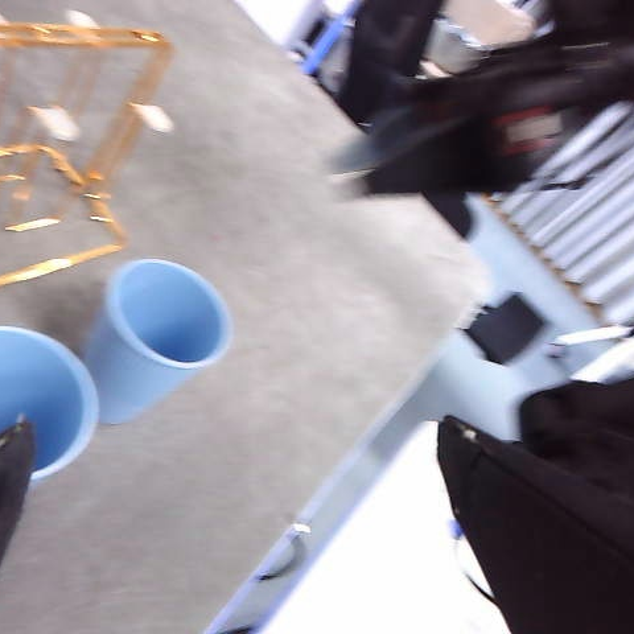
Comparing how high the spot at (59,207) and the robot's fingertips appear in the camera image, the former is higher.
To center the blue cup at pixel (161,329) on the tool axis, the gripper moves 0.055 meters left and 0.089 meters down.
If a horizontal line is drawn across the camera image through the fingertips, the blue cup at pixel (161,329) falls above it.
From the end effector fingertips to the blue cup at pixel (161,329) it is 0.309 meters.
